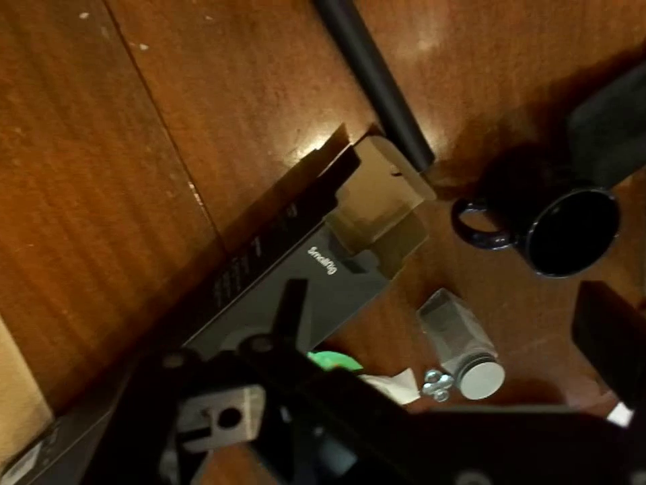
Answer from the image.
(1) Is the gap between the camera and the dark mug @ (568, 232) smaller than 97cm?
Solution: yes
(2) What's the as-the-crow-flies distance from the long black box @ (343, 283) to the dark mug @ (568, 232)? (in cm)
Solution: 20.2
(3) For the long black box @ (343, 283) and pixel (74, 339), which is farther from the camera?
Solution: pixel (74, 339)
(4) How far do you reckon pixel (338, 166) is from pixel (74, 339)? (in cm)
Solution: 29.0
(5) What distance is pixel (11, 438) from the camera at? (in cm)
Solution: 50.1
